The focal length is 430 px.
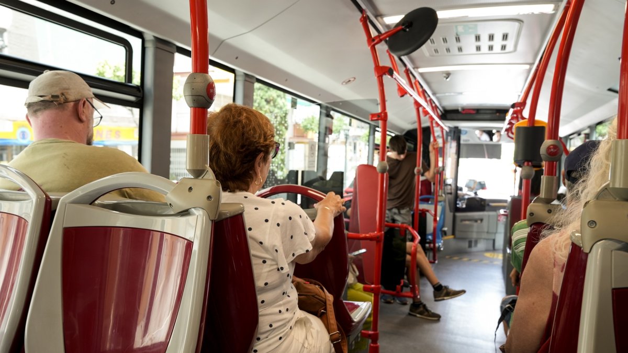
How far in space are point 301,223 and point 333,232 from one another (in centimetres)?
48

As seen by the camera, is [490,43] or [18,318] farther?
[490,43]

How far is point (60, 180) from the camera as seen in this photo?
4.85 ft

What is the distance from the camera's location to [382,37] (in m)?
2.68

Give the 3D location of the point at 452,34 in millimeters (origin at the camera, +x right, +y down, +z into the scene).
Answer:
(1127, -1159, 3533)

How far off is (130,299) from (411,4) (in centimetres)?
267

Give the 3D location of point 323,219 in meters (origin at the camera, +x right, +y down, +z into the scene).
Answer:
(0.03, 0.15, 1.52)

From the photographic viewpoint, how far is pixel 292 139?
11.7ft

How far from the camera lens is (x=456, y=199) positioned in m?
8.20

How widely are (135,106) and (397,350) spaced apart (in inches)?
103

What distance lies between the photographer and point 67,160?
1.51 m

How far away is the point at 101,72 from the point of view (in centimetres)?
225

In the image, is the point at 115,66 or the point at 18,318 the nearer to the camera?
the point at 18,318

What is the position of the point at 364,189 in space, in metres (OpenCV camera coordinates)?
(0.45, 0.11, 3.88)

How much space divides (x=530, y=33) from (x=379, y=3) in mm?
1370

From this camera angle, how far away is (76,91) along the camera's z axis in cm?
167

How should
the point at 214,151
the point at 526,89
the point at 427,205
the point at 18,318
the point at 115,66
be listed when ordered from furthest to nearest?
1. the point at 427,205
2. the point at 526,89
3. the point at 115,66
4. the point at 214,151
5. the point at 18,318

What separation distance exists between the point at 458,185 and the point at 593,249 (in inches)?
314

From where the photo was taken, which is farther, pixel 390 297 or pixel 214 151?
pixel 390 297

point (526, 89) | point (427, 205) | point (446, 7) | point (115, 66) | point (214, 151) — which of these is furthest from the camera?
point (427, 205)

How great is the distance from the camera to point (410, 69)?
15.2 feet

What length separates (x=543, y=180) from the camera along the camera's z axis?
56.2 inches

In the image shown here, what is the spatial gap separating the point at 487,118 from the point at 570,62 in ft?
11.8
